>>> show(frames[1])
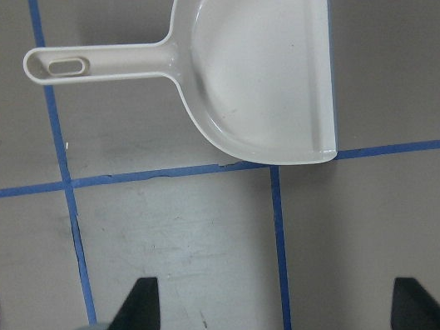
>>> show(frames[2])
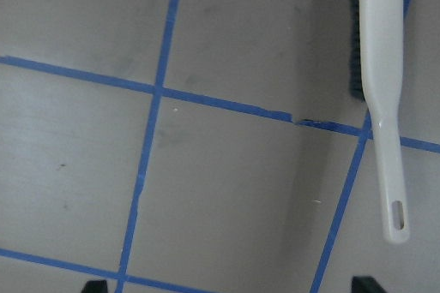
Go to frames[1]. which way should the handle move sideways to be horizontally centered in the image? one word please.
right
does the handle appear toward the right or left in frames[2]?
right
